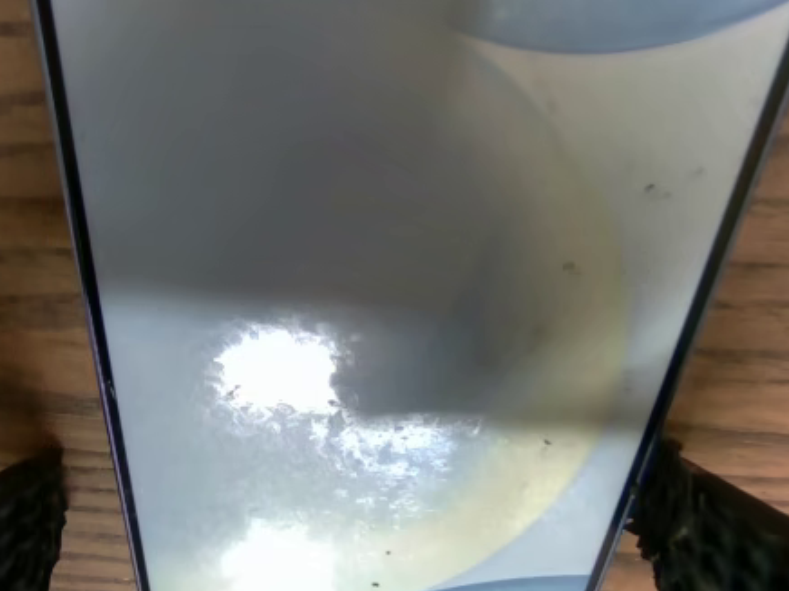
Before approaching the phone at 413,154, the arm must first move 1.0 centimeters right and 5.6 centimeters up.
